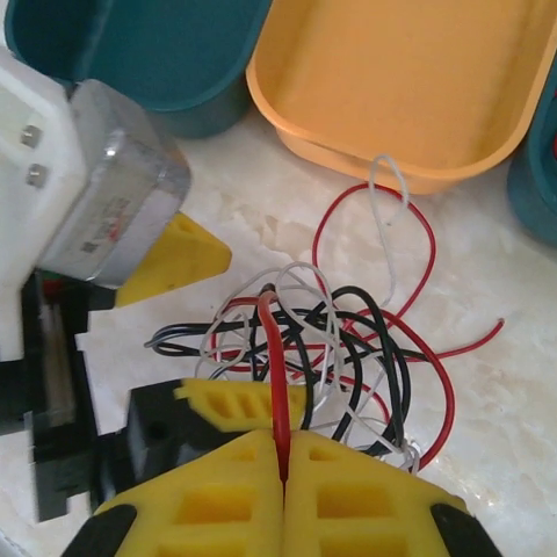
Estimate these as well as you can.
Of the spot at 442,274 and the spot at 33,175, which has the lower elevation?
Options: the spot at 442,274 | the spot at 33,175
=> the spot at 442,274
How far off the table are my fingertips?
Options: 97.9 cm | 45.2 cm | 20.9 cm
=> 20.9 cm
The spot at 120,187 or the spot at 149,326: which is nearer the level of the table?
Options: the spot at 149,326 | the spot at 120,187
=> the spot at 149,326
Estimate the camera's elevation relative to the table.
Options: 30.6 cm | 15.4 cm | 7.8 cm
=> 30.6 cm
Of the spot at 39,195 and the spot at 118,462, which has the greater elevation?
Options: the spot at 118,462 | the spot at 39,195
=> the spot at 39,195
